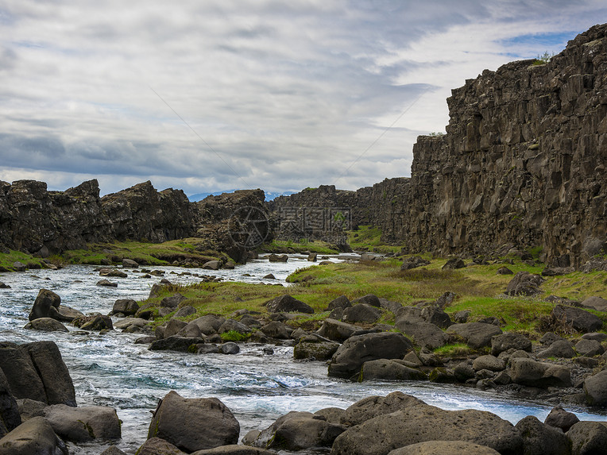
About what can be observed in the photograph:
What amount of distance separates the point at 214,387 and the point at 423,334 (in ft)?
33.9

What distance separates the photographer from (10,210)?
77.0m

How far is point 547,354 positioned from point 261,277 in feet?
173

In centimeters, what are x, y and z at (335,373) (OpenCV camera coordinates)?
(125, 570, 2137)

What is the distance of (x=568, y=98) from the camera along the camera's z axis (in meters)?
47.4

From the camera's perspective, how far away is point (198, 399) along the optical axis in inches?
574

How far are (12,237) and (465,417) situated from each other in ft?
259

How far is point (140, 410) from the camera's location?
1651cm

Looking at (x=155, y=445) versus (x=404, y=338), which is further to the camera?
(x=404, y=338)

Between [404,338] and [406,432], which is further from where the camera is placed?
[404,338]

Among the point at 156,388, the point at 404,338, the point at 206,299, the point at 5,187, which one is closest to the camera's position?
the point at 156,388

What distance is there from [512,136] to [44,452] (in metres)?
64.0

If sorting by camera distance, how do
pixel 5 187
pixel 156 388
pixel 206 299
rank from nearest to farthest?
1. pixel 156 388
2. pixel 206 299
3. pixel 5 187

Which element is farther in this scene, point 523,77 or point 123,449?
point 523,77

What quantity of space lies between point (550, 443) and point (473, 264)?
165 ft

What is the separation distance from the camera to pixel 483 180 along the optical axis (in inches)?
2951

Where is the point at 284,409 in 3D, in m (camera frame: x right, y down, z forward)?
(-0.61, 5.66, 17.02)

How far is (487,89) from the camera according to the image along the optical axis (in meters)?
73.5

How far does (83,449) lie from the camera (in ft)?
42.1

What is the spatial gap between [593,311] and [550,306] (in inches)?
103

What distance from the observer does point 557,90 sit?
1997 inches

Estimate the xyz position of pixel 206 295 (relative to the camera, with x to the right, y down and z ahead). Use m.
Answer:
(-7.81, 5.48, 43.73)

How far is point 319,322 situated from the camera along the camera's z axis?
3061 centimetres
